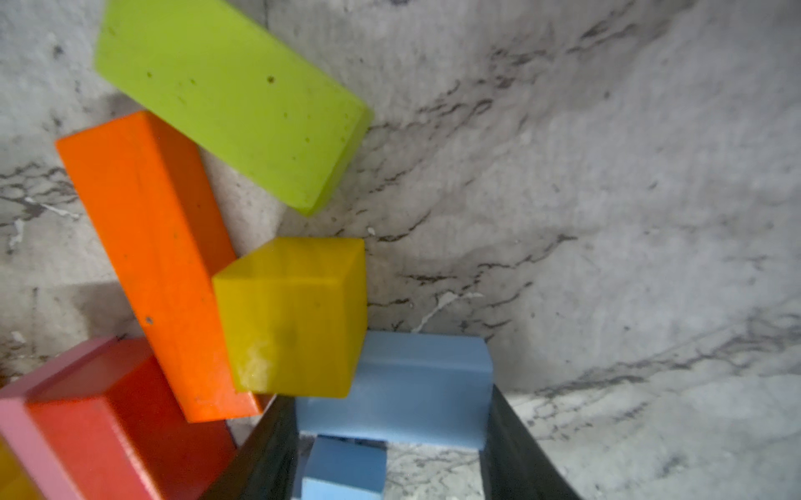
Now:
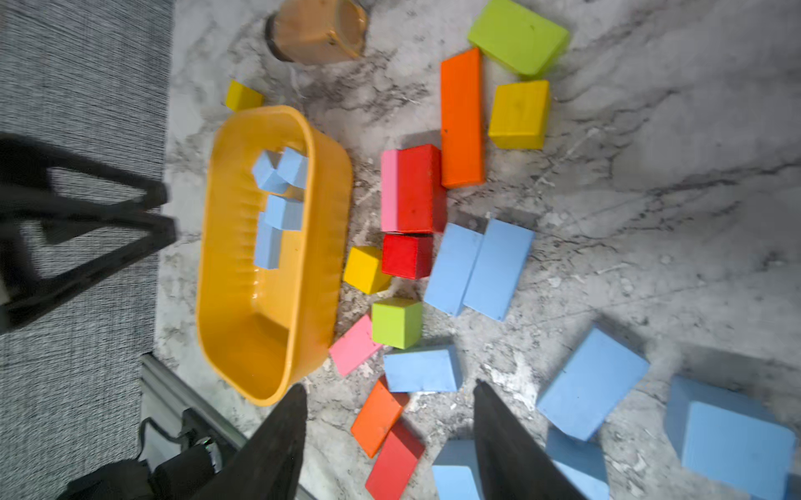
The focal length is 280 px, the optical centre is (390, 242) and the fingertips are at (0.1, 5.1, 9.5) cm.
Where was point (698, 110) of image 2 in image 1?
[602, 273]
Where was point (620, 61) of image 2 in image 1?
[478, 167]
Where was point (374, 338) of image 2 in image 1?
out of view
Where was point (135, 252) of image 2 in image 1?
out of view
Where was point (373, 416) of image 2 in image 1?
out of view
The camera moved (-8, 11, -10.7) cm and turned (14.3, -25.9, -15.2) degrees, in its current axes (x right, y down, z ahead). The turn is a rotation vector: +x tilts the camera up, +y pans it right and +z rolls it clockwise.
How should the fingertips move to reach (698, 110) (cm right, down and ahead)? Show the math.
Same point in image 1: (602, 273)
Lens distortion: small
Without the rotation = (602, 273) rotated by (-14.3, 25.9, 15.2) degrees = (956, 546)
Shift in y = 546 - 110 = 436 px
Pixels from centre = 546 - 242 = 304 px
Depth = (focal length · move down - pixels from centre · move ahead) / shift = (280 · 11 - 304 · (-10.7)) / 436 = (3080 - (-3252.8)) / 436 = 6332.8 / 436 = 14.5 cm
Right of the camera ≈ 16.1 cm
Down from the camera ≈ -6.4 cm
From the fingertips = (right, down, depth) - fingertips = (16.1, -6.4, 14.5) - (0.1, 5.1, 9.5) = (16.0, -11.5, 5.0) cm
Between the fingers? no
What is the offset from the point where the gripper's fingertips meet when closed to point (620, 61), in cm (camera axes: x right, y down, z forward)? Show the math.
Same point in image 1: (478, 167)
Lens distortion: small
Without the rotation = (478, 167) rotated by (-14.3, 25.9, 15.2) degrees = (661, 280)
Shift in y = 280 - 61 = 219 px
Pixels from centre = 280 - 242 = 38 px
Depth = (focal length · move down - pixels from centre · move ahead) / shift = (280 · 11 - 38 · (-10.7)) / 219 = (3080 - (-406.6)) / 219 = 3486.6 / 219 = 15.9 cm
Right of the camera ≈ 13.1 cm
Down from the camera ≈ -9.6 cm
From the fingertips = (right, down, depth) - fingertips = (13.1, -9.6, 15.9) - (0.1, 5.1, 9.5) = (13.0, -14.7, 6.4) cm
Between the fingers? no
